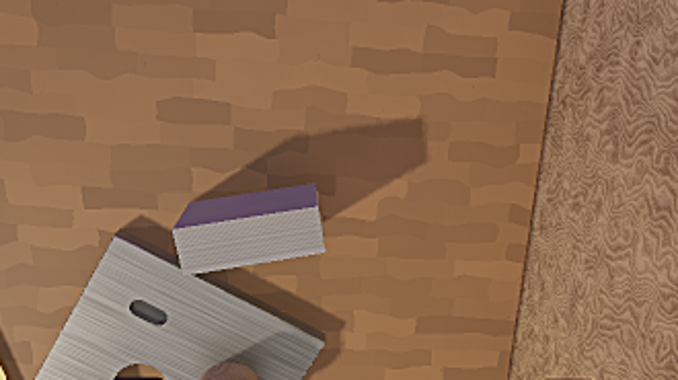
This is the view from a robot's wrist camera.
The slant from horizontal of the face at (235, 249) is 0 deg.
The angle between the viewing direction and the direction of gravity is 14 deg.
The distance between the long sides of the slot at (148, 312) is 1 cm.
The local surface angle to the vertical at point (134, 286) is 90 deg.
